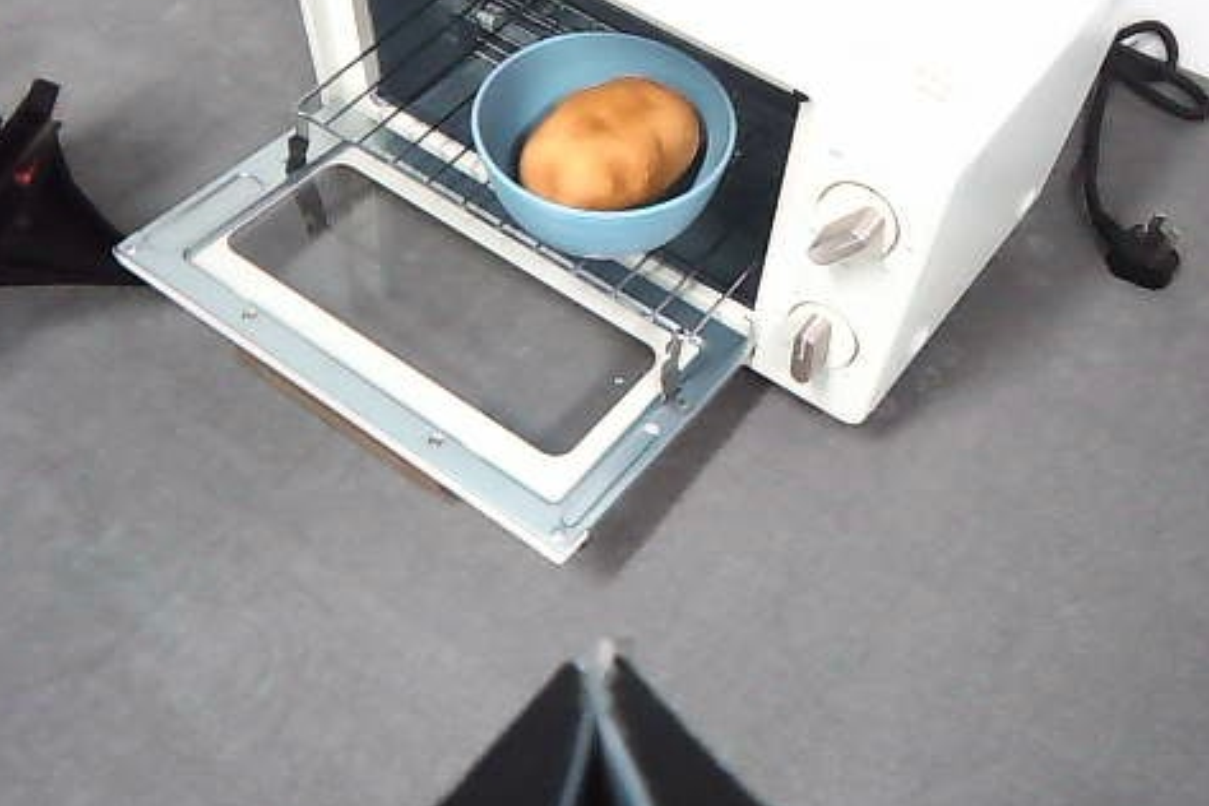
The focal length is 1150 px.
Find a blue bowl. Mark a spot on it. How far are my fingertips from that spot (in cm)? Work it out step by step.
Where the fingertips would meet: at (603, 687), depth ≈ 13.4 cm
Blue bowl: at (552, 67), depth ≈ 54.9 cm
Ahead = object depth - fingertip depth = 54.9 - 13.4 = 41.5 cm
Right of the fingertips ≈ -2.5 cm
Down from the fingertips ≈ -21.6 cm
Straight-line distance = √(ahead² + right² + down²) = √(41.5² + (-2.5)² + (-21.6)²) = 46.9 cm
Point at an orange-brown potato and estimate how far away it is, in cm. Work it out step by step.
Position in the image: (621, 139)
Opposite edges: (526, 142), (697, 142)
Size in pixels = 697 - 526 = 171 px
True size ≈ 7.9 cm
Depth = focal length × true size / size in pixels = 1150 × 7.9 / 171 = 53.1 cm
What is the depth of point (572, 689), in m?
0.119
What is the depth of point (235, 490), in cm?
56.7
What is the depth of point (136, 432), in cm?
58.2
